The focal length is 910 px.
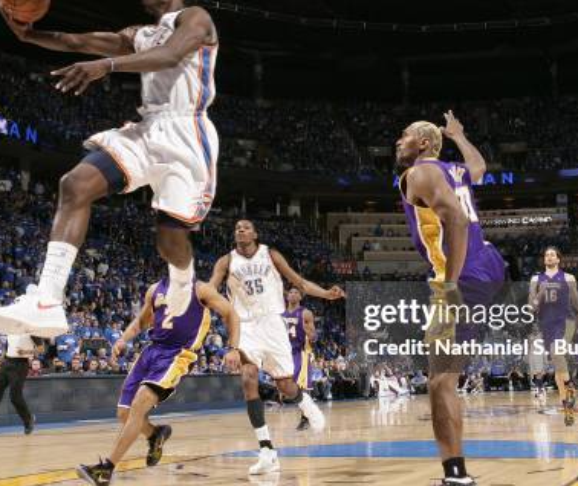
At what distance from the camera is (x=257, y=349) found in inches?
328

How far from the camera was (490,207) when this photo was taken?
39.6m

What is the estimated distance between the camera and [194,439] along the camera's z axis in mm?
10311

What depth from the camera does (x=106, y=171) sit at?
3.89m

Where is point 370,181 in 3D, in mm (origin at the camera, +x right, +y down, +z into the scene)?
(3157, -2400, 35035)

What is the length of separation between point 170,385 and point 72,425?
827cm

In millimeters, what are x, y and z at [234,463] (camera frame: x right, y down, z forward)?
(-438, 1770, 7361)

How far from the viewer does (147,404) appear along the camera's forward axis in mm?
5680

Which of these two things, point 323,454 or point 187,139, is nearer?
point 187,139

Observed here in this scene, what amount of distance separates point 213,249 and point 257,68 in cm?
993

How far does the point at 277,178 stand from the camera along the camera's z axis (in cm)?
3405

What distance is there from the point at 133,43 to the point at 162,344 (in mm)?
2443

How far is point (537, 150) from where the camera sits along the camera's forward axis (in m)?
36.5

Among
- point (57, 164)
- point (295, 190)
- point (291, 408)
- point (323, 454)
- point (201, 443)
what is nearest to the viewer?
point (323, 454)

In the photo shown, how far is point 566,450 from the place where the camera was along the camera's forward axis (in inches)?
305

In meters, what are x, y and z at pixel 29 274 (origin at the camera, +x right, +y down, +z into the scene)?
(-5.96, 0.72, 20.71)

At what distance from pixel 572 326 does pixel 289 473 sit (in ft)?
22.3

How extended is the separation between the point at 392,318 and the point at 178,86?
2381 centimetres

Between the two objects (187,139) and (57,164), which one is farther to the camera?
(57,164)

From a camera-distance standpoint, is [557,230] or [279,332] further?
[557,230]

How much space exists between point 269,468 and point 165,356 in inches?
48.7

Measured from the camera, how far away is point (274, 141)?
35.2 metres

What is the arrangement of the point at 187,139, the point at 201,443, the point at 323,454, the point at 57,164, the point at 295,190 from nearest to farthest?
the point at 187,139
the point at 323,454
the point at 201,443
the point at 57,164
the point at 295,190
